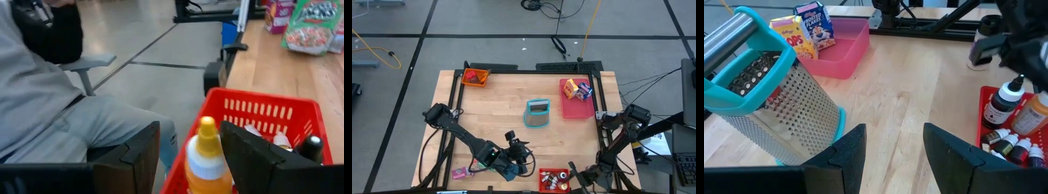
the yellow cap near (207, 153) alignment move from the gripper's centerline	Right by 0.010 m, down by 0.011 m.
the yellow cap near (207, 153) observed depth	0.103 m.
